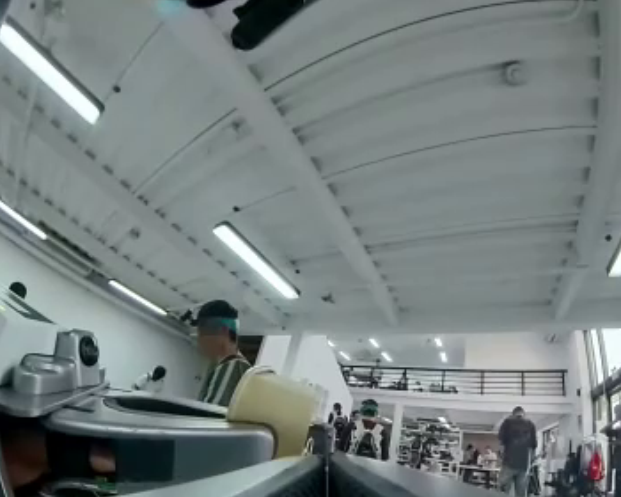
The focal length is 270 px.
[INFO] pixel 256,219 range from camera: 3162 mm
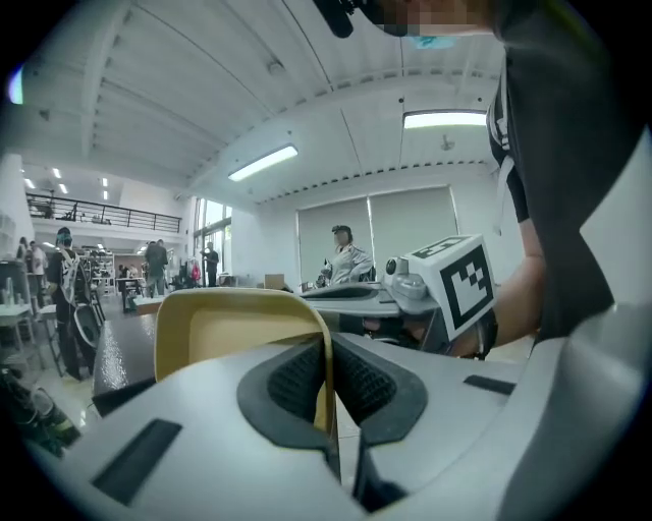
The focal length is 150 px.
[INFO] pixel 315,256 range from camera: 4319 mm
